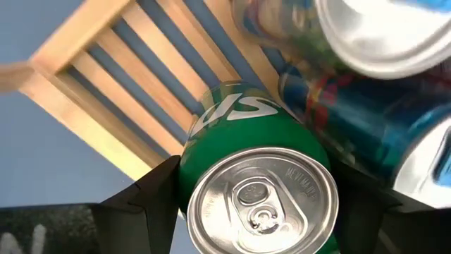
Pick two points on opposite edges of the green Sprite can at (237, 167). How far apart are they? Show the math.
True size ≈ 5.0 cm
Edge pixels: (180, 167), (327, 167)
Size in the image = 327 - 180 = 147 px
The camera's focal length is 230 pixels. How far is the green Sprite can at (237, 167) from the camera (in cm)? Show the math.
Depth = focal length × true size / size in the image = 230 × 5.0 / 147 = 7.8 cm
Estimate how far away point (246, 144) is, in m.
0.072
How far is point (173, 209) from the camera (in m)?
0.085
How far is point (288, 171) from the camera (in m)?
0.071
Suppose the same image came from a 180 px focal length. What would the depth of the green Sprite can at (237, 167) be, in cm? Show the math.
Depth = focal length × true size / size in the image = 180 × 5.0 / 147 = 6.1 cm
